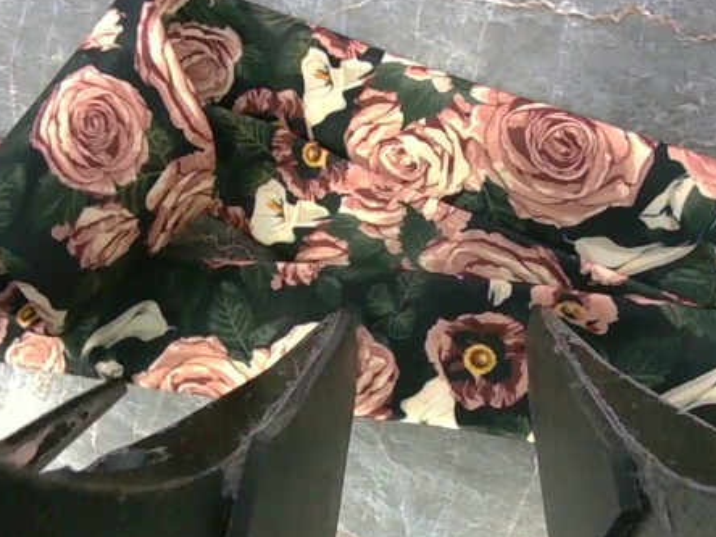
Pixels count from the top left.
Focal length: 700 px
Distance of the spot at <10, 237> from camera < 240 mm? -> Yes.
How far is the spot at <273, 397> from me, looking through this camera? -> ~9.9 cm.
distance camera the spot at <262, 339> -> ~16.2 cm.
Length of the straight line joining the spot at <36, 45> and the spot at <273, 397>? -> ~14.1 cm.
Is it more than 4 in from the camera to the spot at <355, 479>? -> Yes.
